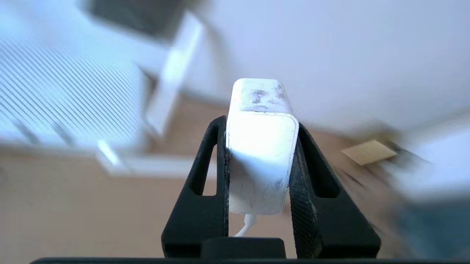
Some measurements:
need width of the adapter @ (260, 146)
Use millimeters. 28 mm, roughly.
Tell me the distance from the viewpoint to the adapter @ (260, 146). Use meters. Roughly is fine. The depth is 0.10 m.
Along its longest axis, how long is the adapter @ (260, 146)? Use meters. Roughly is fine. Approximately 0.07 m.
